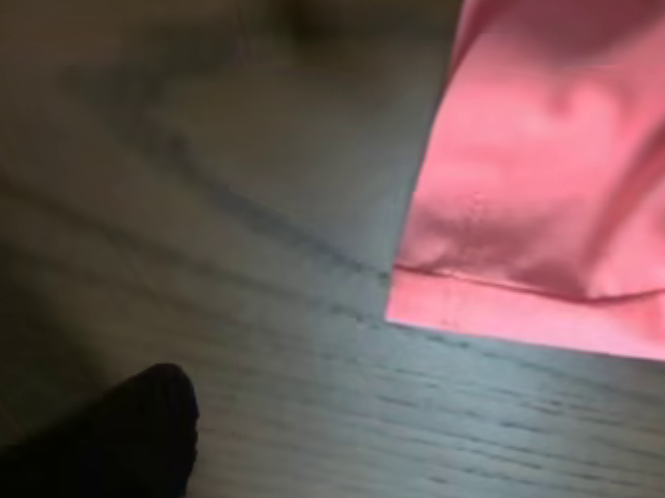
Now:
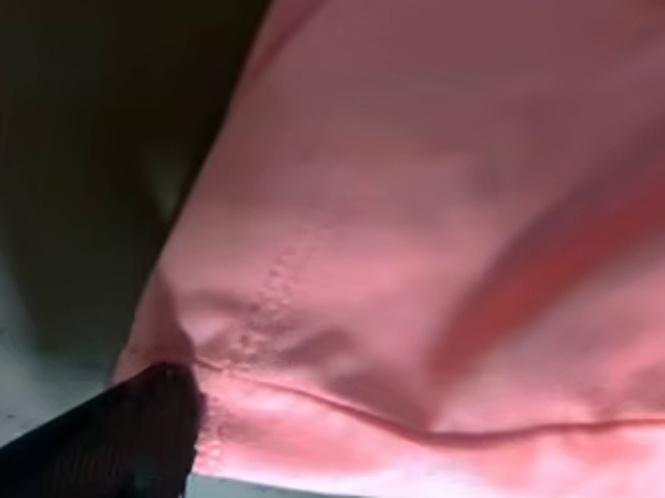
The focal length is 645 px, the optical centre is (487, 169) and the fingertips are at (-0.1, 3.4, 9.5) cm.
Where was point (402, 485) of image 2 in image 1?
[573, 339]
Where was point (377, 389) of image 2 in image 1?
[548, 275]
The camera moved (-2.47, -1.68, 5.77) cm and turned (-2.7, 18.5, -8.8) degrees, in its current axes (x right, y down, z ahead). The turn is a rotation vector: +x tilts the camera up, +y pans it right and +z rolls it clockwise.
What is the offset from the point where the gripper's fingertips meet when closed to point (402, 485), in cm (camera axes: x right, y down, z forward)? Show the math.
Same point in image 1: (573, 339)
Lens distortion: small
Without the rotation = (573, 339) rotated by (2.7, -18.5, 8.8) degrees = (339, 304)
Disparity in y = 304 − 485 = -181 px
Pixels from centre = 304 − 169 = 135 px
Depth = (focal length × move down − pixels from centre × move ahead) ÷ disparity = (645 × (-1.68) − 135 × 5.77) ÷ (-181) = (-1083.6 − 778.95) ÷ (-181) = -1862.55 ÷ (-181) = 10.3 cm
Right of the camera = (x − centre x) × depth ÷ focal length = (402 − 487) × 10.3 ÷ 645 = -1.4 cm
Down from the camera = (y − centre y) × depth ÷ focal length = (485 − 169) × 10.3 ÷ 645 = 5.0 cm
Offset = (right, down, depth) − fingertips = (-1.4, 5.0, 10.3) − (-0.1, 3.4, 9.5) = (-1.3, 1.6, 0.8) cm
If I closed now, would that point be between the fingertips? no
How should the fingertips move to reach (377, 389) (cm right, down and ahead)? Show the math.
Same point in image 1: (548, 275)
Lens distortion: small
Without the rotation = (548, 275) rotated by (2.7, -18.5, 8.8) degrees = (323, 238)
Disparity in y = 238 − 389 = -151 px
Pixels from centre = 238 − 169 = 69 px
Depth = (focal length × move down − pixels from centre × move ahead) ÷ disparity = (645 × (-1.68) − 69 × 5.77) ÷ (-151) = (-1083.6 − 398.13) ÷ (-151) = -1481.73 ÷ (-151) = 9.8 cm
Right of the camera = (x − centre x) × depth ÷ focal length = (377 − 487) × 9.8 ÷ 645 = -1.7 cm
Down from the camera = (y − centre y) × depth ÷ focal length = (389 − 169) × 9.8 ÷ 645 = 3.3 cm
Offset = (right, down, depth) − fingertips = (-1.7, 3.3, 9.8) − (-0.1, 3.4, 9.5) = (-1.6, -0.1, 0.3) cm
If I closed now, would that point be between the fingertips? yes
